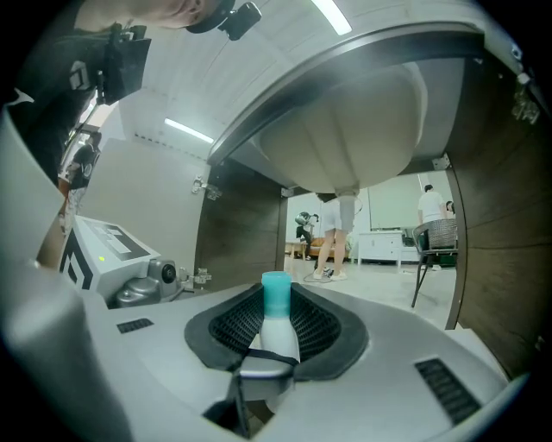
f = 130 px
Q: Any dark wood-grain cabinet walls in view? Write 1 for yes and 0 for no.
A: 1
Q: How far into the scene is the point at (237, 151), counting from the camera? Give it in centimeters.
A: ~44.3 cm
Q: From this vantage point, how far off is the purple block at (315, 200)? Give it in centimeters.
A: Not in frame
